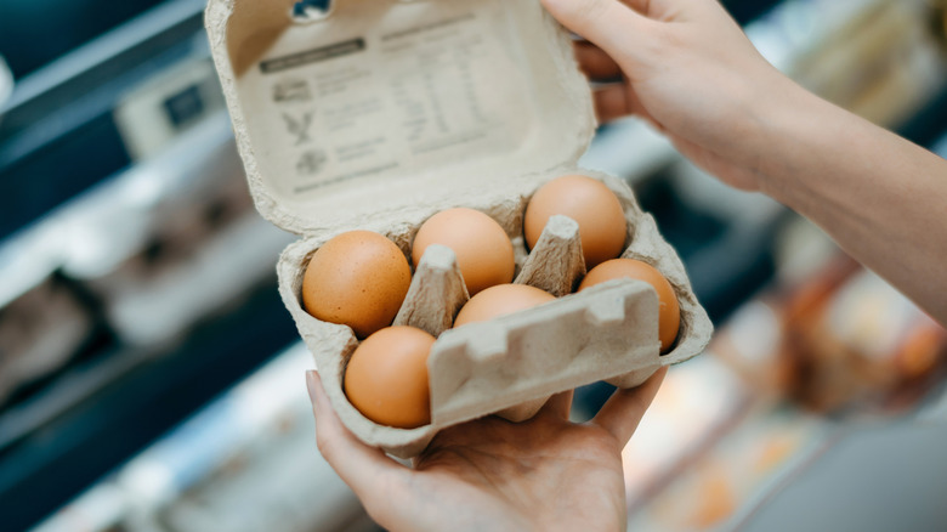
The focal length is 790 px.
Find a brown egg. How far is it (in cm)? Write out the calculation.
Pixel: (357, 282)
Opposite edges: (302, 299), (409, 265)
Apparent size = sqrt((409 - 302)^2 + (299 - 265)^2) = 112 px
Real size ≈ 4.4 cm
Distance from the camera = focal length * real size / apparent size = 790 * 4.4 / 112 = 31.0 cm
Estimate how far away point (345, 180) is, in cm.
36.6
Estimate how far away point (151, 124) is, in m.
0.405
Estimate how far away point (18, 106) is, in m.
0.375
